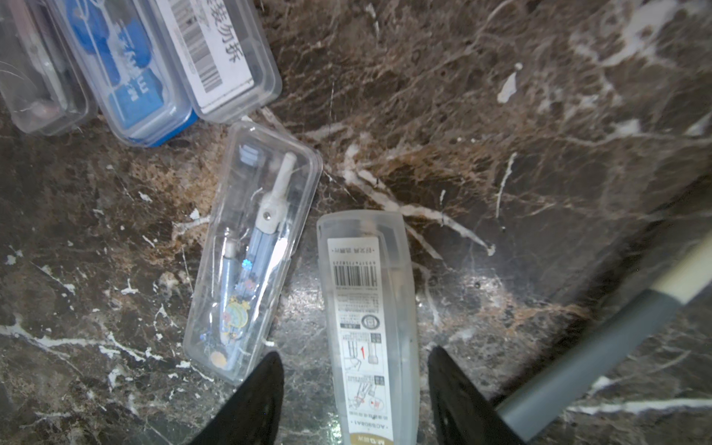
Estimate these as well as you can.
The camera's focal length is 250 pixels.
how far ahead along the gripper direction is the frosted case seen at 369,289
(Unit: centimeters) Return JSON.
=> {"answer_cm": 2.7}
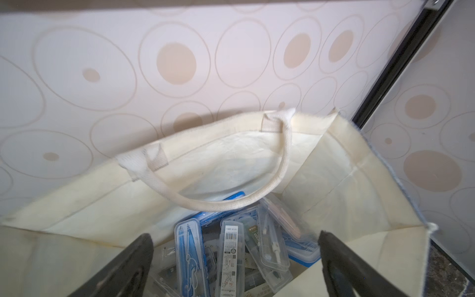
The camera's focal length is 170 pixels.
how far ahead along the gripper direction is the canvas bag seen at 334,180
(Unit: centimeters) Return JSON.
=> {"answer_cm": 14.4}
